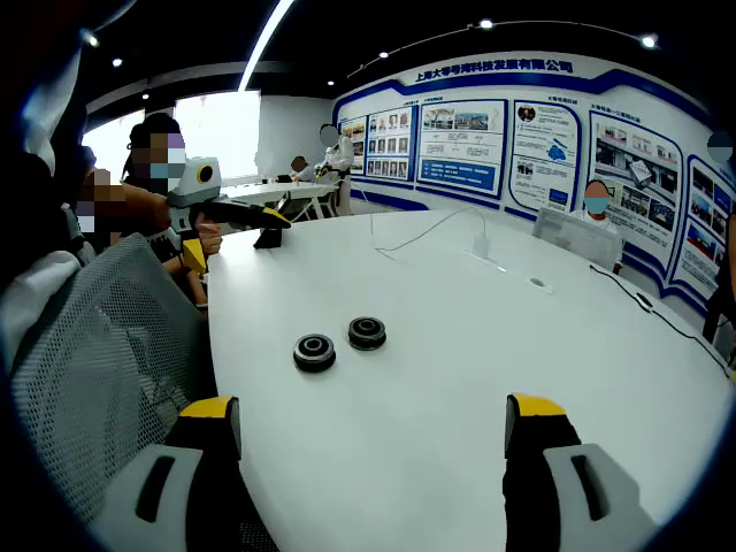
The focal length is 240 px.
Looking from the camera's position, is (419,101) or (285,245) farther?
(419,101)

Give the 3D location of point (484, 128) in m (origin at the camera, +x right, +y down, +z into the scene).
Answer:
(1.093, -1.532, 1.837)

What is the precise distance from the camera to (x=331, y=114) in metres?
3.768

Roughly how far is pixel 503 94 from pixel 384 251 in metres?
2.298

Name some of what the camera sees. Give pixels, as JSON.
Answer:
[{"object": "mesh chair", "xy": [93, 346]}]

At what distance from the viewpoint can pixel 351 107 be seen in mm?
3283

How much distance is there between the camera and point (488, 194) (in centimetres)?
209.2

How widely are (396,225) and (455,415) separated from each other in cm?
68.0

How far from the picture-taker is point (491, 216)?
2142 millimetres

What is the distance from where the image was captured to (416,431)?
175 millimetres

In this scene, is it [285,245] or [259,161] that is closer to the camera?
[285,245]

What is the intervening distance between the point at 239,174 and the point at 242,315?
4.262 meters

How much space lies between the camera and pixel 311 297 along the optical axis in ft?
1.172

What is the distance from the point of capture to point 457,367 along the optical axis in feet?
0.802

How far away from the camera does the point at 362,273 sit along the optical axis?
0.445 m

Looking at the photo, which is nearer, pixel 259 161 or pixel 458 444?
pixel 458 444

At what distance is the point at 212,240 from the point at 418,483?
0.379 metres

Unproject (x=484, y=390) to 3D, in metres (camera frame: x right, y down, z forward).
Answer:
(0.114, 0.107, 0.213)
